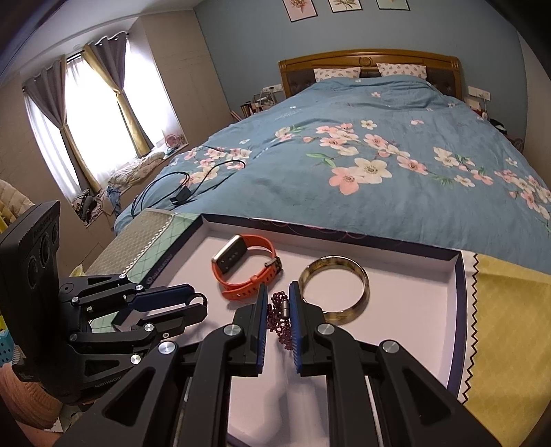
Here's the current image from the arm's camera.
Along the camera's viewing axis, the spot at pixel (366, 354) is 69 mm out.
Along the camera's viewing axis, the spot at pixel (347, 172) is 410 mm out.
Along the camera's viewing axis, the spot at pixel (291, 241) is 216 mm out.
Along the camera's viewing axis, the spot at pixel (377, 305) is 153 mm out.
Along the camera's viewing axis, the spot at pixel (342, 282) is 178 mm out.
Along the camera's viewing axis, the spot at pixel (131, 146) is 1865 mm out.
